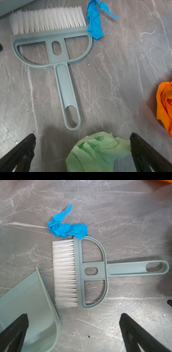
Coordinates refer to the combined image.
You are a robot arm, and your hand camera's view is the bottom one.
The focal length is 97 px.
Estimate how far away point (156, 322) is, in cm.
13.5
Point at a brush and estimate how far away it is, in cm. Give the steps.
Position in the image: (93, 270)
Endpoints: (53, 274), (168, 267)
Span in the image = √((168 − 53)² + (274 − 267)²) = 115 px
Physical span ≈ 16.9 cm
Depth = focal length × physical span / span in the image = 97 × 16.9 / 115 = 14.3 cm
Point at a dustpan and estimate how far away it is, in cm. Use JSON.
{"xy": [29, 299], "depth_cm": 17.7}
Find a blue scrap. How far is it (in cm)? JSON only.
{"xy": [66, 228], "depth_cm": 16.5}
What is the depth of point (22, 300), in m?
0.179
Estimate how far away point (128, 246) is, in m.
0.147
